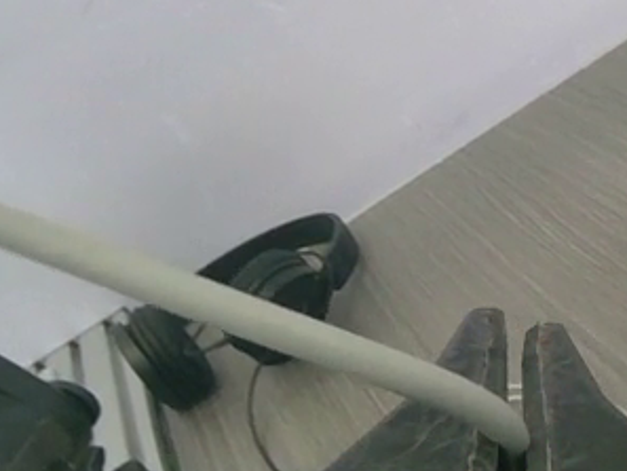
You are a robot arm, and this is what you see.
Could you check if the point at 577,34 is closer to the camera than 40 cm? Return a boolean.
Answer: false
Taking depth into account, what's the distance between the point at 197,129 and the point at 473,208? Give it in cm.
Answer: 23.7
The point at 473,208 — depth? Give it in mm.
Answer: 640
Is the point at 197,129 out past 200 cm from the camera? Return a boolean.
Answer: false
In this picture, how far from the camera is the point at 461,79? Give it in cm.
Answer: 79.2
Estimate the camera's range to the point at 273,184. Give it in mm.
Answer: 785
